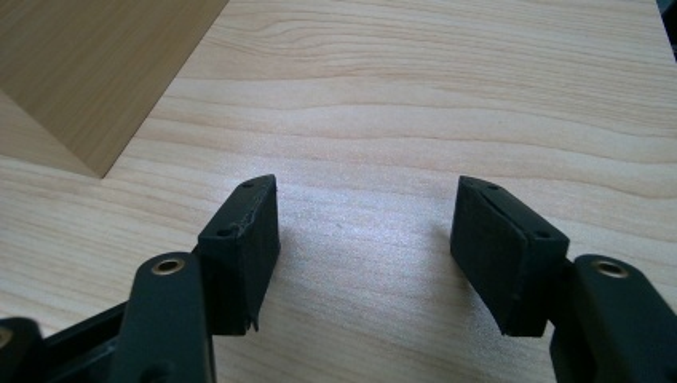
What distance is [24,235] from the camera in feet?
0.354

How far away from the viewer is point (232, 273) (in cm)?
6.5

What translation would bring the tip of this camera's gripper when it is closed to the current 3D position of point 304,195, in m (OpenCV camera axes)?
(-0.020, -0.005, 0.004)

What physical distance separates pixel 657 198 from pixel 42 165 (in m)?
0.211

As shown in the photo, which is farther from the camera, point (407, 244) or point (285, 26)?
point (285, 26)

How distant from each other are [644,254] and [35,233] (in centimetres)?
19.0

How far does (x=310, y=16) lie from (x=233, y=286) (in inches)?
5.53

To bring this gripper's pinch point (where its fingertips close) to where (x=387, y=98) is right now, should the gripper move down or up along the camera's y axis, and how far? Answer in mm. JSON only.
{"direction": "up", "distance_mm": 44}

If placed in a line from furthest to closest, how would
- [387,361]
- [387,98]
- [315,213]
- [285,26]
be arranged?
[285,26]
[387,98]
[315,213]
[387,361]

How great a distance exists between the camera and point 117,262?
104 mm

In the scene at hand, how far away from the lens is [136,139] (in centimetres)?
12.7

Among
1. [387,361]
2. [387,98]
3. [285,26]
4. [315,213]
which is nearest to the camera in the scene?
[387,361]

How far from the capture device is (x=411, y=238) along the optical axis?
0.357ft

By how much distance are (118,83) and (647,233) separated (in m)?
0.179

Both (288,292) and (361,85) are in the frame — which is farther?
(361,85)

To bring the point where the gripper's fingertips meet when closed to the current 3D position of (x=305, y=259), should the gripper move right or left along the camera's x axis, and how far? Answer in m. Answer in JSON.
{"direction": "left", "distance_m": 0.019}

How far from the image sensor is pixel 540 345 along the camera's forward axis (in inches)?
3.66

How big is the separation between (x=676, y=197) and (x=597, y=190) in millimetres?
26

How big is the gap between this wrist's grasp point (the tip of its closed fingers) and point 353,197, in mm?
7

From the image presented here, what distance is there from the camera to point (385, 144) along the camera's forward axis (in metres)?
0.127

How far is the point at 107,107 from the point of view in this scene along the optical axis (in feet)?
0.373

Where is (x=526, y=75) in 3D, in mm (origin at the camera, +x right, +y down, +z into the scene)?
(79, -48, 145)

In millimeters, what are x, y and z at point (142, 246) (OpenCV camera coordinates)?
(-60, 17, 107)

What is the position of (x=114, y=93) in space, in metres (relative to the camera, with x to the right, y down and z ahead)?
(-0.075, -0.033, 0.115)

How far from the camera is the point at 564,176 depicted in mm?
120

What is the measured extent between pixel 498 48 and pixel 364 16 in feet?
0.206

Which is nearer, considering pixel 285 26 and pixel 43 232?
pixel 43 232
